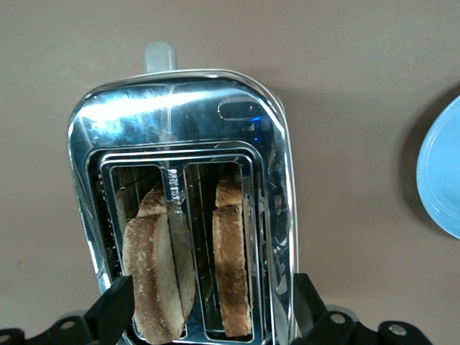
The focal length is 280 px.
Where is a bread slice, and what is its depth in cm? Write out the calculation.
Pixel: (227, 217)
Edge pixels: (213, 251), (243, 249)
Size in pixels = sqrt((243 - 213)^2 + (251 - 249)^2) = 30 px
Actual size: about 1.8 cm
Depth = focal length * actual size / size in pixels = 280 * 1.8 / 30 = 16.8 cm
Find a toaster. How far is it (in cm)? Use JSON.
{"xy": [168, 129], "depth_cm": 17.0}
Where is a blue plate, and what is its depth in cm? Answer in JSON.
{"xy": [438, 164], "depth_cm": 31.3}
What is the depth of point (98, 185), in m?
0.194
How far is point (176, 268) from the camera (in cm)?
19.5
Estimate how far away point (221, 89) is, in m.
0.159
